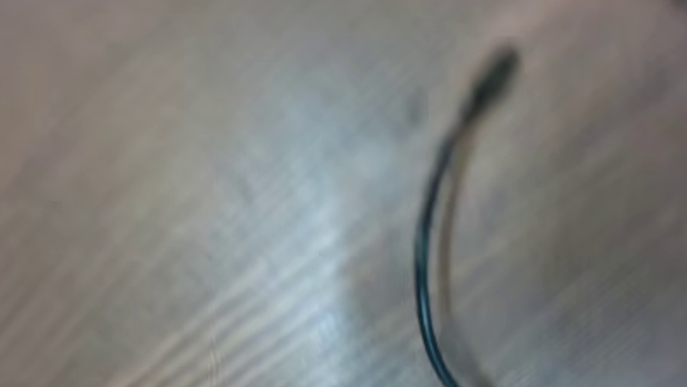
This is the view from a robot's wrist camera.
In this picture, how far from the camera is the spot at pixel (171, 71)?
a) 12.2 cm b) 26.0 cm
b
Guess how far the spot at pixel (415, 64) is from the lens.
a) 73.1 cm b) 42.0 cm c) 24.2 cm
c
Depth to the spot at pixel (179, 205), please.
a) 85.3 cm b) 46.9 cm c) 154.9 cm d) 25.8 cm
d
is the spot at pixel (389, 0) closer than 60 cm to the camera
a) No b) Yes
b
